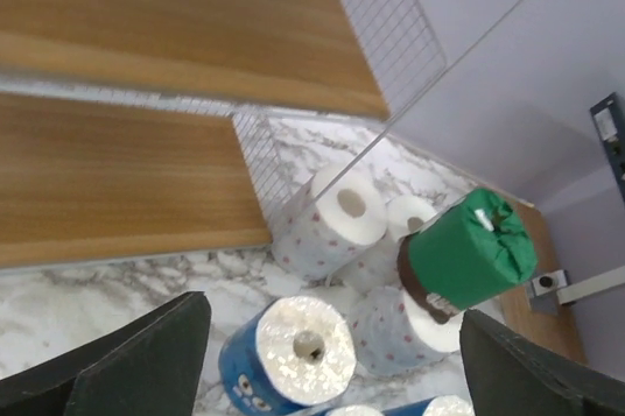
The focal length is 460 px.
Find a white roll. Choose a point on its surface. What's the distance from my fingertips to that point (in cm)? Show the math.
Where the fingertips would meet: pixel (330, 321), depth: about 14.9 cm
White roll: pixel (325, 235), depth: about 52.2 cm
Ahead = object depth - fingertip depth = 52.2 - 14.9 = 37.3 cm
Right of the fingertips: about -2.2 cm
Down from the fingertips: about -5.1 cm
Distance = sqrt(ahead^2 + right^2 + down^2) = sqrt(37.3^2 + (-2.2)^2 + (-5.1)^2) = 37.7 cm
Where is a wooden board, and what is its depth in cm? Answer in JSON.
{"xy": [86, 182], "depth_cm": 47.1}
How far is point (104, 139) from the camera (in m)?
0.50
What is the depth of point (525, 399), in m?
0.09
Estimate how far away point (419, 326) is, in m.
0.53
